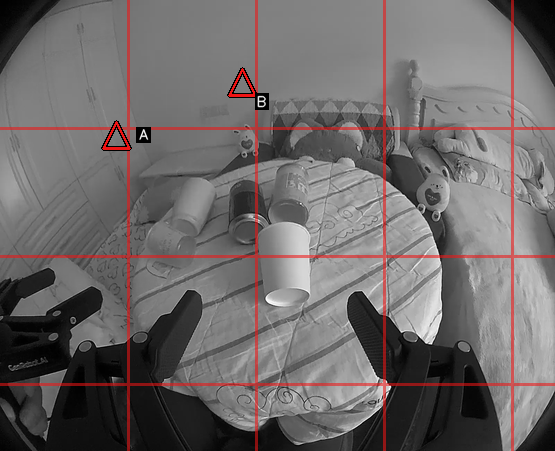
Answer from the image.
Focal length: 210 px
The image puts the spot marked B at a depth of 1110 mm.
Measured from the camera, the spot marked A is 1377 mm away.
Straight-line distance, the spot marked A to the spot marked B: 1253 mm.
